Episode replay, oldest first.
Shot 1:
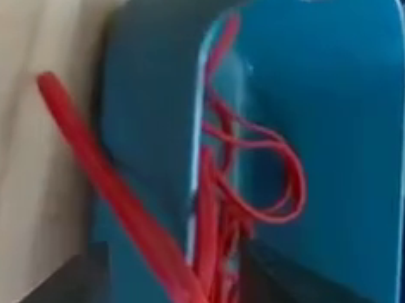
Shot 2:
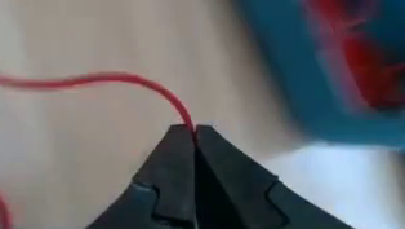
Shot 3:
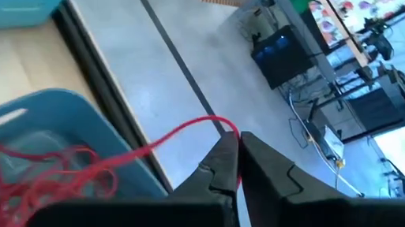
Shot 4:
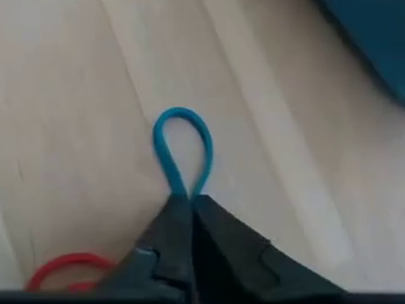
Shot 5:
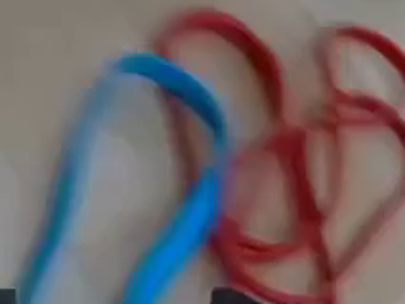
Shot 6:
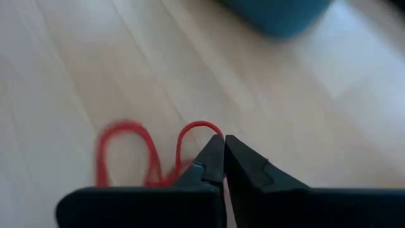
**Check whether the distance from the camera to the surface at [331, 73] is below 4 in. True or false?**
False.

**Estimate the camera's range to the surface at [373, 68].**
5.9 in.

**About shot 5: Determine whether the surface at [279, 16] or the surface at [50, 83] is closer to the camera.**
The surface at [50, 83].

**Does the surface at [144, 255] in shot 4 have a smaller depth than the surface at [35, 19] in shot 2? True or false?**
True.

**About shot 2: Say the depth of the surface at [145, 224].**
2.4 in.

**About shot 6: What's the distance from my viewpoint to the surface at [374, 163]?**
4.9 in.

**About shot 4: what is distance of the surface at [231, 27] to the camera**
5.3 in.

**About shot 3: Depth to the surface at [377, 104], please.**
126.9 in.

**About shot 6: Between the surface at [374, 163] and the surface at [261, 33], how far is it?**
4.5 in.

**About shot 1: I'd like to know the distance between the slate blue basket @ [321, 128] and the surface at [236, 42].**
1.8 in.

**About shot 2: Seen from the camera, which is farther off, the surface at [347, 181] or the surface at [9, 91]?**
The surface at [347, 181].

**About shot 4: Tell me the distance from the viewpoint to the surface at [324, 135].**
5.3 in.

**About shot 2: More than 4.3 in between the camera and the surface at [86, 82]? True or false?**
True.

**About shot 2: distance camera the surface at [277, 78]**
8.8 in.

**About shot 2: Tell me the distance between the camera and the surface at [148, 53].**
6.8 in.

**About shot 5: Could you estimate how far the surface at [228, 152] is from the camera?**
6.8 in.

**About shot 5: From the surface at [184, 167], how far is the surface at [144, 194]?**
0.5 in.

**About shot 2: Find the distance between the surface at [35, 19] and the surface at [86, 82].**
1.1 in.

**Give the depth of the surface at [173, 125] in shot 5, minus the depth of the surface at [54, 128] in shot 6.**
1.8 in.

